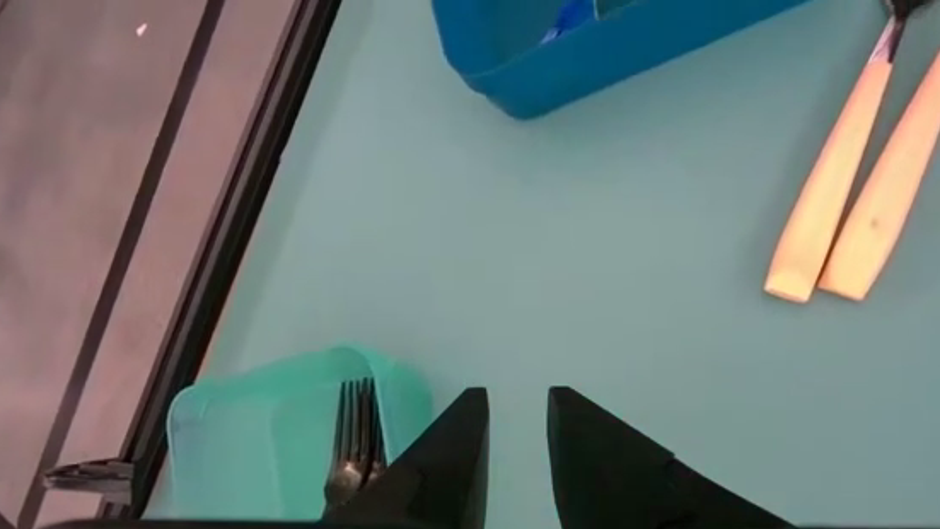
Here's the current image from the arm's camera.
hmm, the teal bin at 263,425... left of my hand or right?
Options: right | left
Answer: left
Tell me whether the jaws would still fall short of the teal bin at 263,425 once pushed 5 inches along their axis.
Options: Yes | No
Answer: Yes
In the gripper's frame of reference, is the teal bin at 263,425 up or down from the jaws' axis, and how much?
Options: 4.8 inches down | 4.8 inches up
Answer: 4.8 inches down
